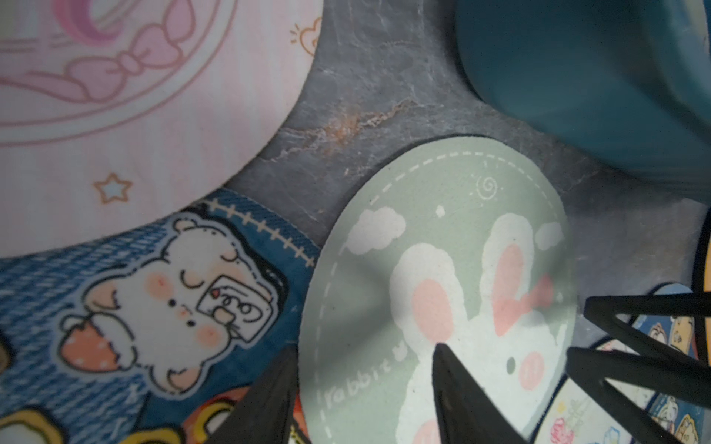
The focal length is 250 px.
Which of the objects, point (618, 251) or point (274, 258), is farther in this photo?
point (618, 251)

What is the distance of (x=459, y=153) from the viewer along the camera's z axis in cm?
12.2

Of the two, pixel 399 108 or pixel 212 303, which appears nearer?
pixel 212 303

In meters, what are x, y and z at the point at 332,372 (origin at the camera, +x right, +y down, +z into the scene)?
(-0.010, 0.060, 0.104)

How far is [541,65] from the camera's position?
0.281 feet

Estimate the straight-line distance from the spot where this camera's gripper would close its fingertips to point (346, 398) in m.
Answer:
0.025

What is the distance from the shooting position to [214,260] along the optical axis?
87 millimetres

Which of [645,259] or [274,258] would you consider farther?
[645,259]

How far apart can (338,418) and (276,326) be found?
1.86 inches

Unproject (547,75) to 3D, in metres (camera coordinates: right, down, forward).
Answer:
(0.067, -0.047, 0.087)

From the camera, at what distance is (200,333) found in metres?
0.087

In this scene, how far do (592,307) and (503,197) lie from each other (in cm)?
9.1

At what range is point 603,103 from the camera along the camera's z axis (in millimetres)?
88

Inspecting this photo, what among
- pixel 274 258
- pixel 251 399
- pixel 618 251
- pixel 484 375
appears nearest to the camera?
pixel 251 399

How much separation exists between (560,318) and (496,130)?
12.2 centimetres

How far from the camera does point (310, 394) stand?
0.101 m

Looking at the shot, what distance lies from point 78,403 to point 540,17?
7.05 inches

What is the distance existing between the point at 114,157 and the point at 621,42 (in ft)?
0.471

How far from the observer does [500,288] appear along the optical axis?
5.48 inches

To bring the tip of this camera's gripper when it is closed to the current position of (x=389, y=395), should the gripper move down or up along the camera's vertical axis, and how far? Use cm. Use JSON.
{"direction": "down", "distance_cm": 2.5}

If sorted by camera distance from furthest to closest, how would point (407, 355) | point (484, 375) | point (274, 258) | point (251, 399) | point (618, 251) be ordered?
point (618, 251) → point (484, 375) → point (407, 355) → point (274, 258) → point (251, 399)

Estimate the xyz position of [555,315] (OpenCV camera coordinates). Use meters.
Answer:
(0.126, 0.058, 0.159)

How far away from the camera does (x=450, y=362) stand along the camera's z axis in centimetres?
8.2

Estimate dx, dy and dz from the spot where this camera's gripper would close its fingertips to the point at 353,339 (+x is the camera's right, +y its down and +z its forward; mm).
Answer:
(-2, -2, 11)

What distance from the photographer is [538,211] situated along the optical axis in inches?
5.80

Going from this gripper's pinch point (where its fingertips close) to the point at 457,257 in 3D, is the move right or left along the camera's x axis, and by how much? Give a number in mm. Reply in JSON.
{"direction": "right", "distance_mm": 51}
